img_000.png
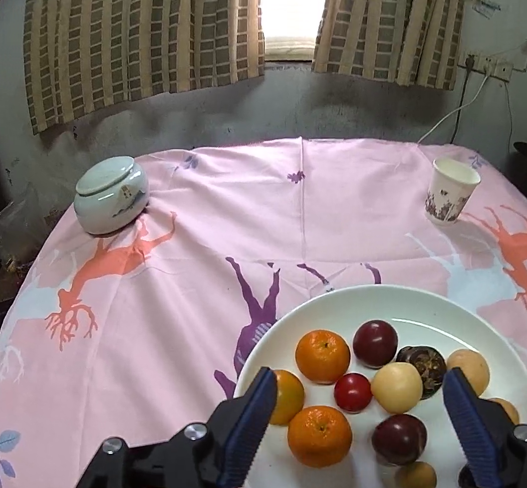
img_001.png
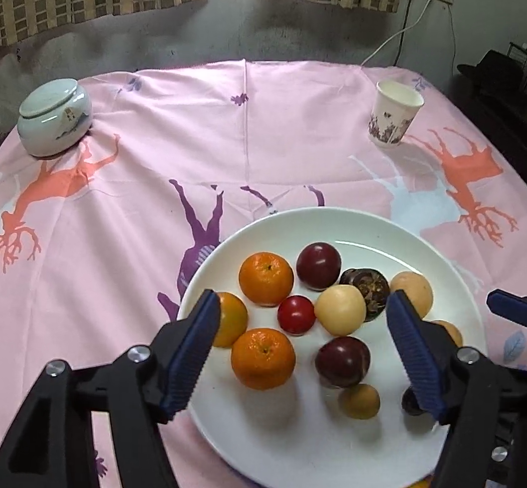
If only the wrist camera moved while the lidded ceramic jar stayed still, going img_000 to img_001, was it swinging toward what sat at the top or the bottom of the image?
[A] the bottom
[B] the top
[A]
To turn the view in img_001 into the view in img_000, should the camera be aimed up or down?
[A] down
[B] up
[B]
